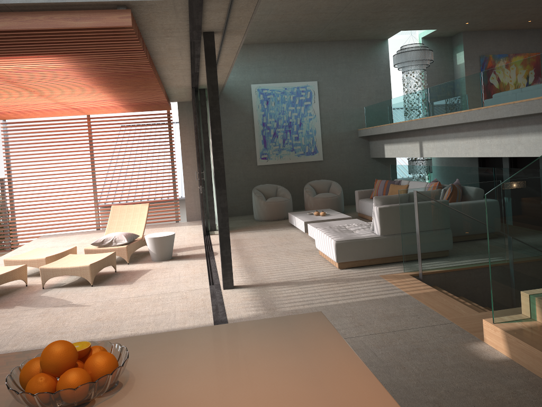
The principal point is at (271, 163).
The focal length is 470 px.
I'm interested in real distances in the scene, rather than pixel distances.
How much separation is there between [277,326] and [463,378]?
1939mm

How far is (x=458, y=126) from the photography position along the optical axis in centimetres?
819

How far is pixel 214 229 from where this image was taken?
9704 mm

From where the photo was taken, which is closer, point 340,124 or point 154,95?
point 154,95

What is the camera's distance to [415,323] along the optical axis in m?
3.96

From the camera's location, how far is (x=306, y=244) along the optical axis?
7.60m

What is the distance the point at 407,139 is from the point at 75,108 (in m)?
7.08

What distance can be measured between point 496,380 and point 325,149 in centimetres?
941

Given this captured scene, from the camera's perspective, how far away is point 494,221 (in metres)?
3.38

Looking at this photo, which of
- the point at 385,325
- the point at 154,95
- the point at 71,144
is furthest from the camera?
the point at 71,144

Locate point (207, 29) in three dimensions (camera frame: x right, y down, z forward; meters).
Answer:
(-0.71, -1.50, 5.23)

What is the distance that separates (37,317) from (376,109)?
28.9 feet

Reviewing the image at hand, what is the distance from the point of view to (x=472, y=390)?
9.31 feet

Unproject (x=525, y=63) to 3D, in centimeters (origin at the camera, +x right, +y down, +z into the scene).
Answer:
(344, -135, 632)

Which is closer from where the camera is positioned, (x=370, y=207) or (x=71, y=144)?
(x=370, y=207)

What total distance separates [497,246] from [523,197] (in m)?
0.41

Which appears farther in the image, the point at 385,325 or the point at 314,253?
the point at 314,253

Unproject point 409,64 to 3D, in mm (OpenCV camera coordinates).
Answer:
(3495, -2504, 11812)

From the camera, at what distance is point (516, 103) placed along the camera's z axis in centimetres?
625

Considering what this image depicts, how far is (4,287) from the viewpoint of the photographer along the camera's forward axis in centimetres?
635

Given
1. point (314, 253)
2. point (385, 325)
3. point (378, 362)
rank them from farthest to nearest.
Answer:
point (314, 253) > point (385, 325) > point (378, 362)

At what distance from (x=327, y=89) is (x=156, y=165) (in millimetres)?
7232

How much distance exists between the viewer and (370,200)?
963 centimetres
